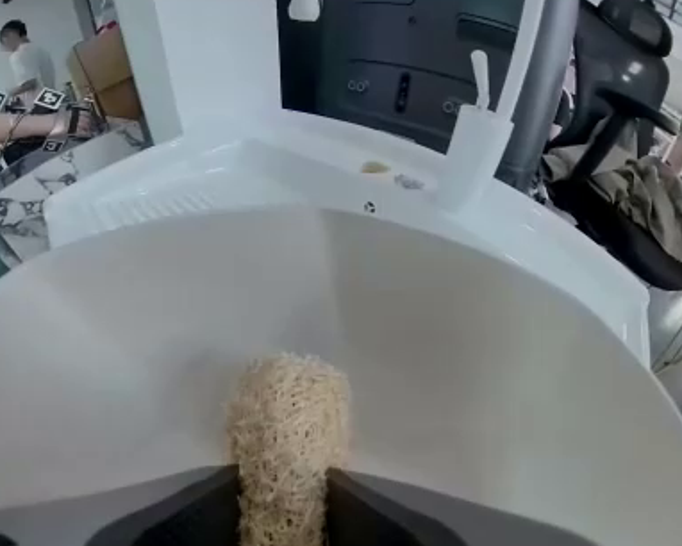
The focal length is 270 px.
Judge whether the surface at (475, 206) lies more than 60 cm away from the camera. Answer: no
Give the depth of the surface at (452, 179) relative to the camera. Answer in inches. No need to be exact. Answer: ~13 in
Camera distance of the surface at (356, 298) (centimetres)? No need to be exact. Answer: ~13 cm
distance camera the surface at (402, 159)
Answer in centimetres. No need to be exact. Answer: ~41 cm
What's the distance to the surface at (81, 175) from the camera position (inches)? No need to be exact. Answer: ~20 in
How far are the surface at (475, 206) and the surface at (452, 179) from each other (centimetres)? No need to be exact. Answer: ~4 cm
